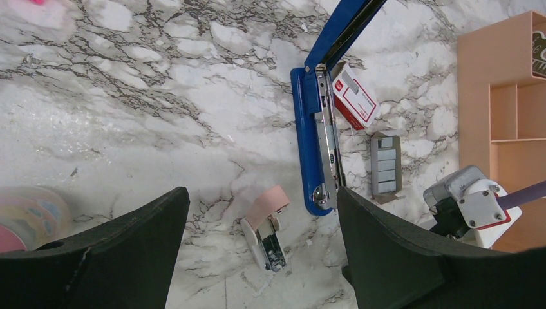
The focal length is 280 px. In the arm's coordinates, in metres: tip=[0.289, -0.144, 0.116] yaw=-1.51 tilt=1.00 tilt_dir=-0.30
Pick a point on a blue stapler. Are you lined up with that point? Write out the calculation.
Blue stapler: pixel (323, 175)
Spot straight below the gripper: (207, 182)
Offset right in the image ≈ 0.114 m
Offset up in the image ≈ 0.005 m
Image right, in the arm's axes = (cos(yaw), sin(yaw)) = (cos(-1.51), sin(-1.51)) = (0.061, -0.998)
Image up, in the arm's axes = (-sin(yaw), cos(yaw)) = (0.998, 0.061)
Move = offset right × image right + offset up × image up = 0.114 × (0.061, -0.998) + 0.005 × (0.998, 0.061) = (0.012, -0.113) m
Goal = tip + move = (0.289, -0.144) + (0.012, -0.113) = (0.301, -0.257) m
Length of the move = √(0.012² + (-0.113)²) = 0.114 m
Lined up (within 0.02 m)? 0.114 ≥ 0.02, so no
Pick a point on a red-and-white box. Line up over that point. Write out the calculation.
Red-and-white box: pixel (357, 106)
Spot straight below the gripper: (207, 182)
Offset right in the image ≈ 0.157 m
Offset up in the image ≈ 0.080 m
Image right, in the arm's axes = (cos(yaw), sin(yaw)) = (cos(-1.51), sin(-1.51)) = (0.061, -0.998)
Image up, in the arm's axes = (-sin(yaw), cos(yaw)) = (0.998, 0.061)
Move = offset right × image right + offset up × image up = 0.157 × (0.061, -0.998) + 0.080 × (0.998, 0.061) = (0.089, -0.152) m
Goal = tip + move = (0.289, -0.144) + (0.089, -0.152) = (0.378, -0.296) m
Length of the move = √(0.089² + (-0.152)²) = 0.176 m
Already lined up (within 0.02 m)? 0.176 ≥ 0.02, so no
